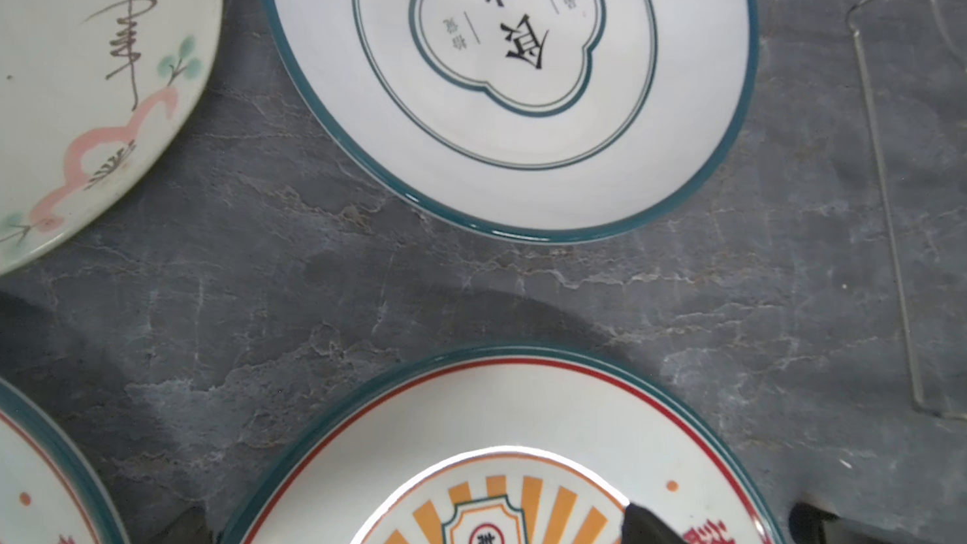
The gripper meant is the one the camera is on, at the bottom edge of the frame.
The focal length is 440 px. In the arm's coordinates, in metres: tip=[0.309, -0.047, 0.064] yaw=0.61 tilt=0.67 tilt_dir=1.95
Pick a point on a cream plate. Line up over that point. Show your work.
Cream plate: at (516, 34)
Spot straight below the gripper: (389, 472)
Gap right in the image ≈ 0.053 m
Gap up in the image ≈ 0.158 m
Image right, in the arm's axes = (cos(yaw), sin(yaw)) = (cos(0.61), sin(0.61)) = (0.820, 0.573)
Image up, in the arm's axes = (-sin(yaw), cos(yaw)) = (-0.573, 0.820)
Move = gap right · image right + gap up · image up = 0.053 · (0.820, 0.573) + 0.158 · (-0.573, 0.820) = (-0.047, 0.160) m
New position = tip + move = (0.309, -0.047) + (-0.047, 0.160) = (0.262, 0.113) m
Length of the move = √((-0.047)² + 0.160²) = 0.167 m
Lined up before moving (within 0.02 m)? 0.167 ≥ 0.02, so no
